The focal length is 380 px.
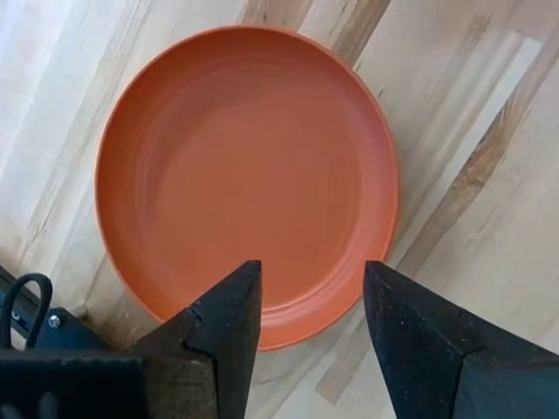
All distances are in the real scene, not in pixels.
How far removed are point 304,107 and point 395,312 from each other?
0.595ft

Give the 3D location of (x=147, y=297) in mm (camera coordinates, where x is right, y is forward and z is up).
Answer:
(-89, 253, -59)

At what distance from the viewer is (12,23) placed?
1.037ft

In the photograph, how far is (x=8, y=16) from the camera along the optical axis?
317mm

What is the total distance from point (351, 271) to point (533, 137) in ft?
0.424

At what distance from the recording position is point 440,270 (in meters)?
0.228

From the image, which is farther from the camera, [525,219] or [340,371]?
[340,371]

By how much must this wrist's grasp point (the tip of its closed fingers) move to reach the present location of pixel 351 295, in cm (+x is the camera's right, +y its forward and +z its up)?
(3.1, 11.3, -3.1)

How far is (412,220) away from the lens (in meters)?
0.231

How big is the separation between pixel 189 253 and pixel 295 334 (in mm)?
96

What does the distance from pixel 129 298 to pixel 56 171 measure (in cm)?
12.1

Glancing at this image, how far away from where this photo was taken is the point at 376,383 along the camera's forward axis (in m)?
0.241

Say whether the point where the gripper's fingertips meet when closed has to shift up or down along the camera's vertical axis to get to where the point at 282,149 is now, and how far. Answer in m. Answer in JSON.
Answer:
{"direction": "up", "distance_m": 0.059}

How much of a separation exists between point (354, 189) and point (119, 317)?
8.18 inches

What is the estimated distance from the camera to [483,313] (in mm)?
222

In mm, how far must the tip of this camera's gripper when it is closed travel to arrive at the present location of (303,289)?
141

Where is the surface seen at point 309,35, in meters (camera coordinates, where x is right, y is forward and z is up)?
(0.019, 0.245, 0.113)

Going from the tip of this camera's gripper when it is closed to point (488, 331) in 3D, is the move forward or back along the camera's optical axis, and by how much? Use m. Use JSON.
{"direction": "back", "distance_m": 0.044}

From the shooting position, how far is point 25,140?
0.317m

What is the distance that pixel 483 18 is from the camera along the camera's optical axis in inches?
8.50

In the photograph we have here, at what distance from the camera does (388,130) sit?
0.673ft

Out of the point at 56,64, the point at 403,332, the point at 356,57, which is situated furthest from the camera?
the point at 56,64

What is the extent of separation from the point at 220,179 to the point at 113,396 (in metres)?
0.230

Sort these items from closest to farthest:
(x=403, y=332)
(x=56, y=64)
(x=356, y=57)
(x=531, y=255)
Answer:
(x=403, y=332) < (x=531, y=255) < (x=356, y=57) < (x=56, y=64)

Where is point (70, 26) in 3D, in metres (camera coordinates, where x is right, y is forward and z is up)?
(-0.166, 0.299, 0.146)

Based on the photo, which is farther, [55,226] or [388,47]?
[55,226]

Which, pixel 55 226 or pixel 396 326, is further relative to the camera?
pixel 55 226
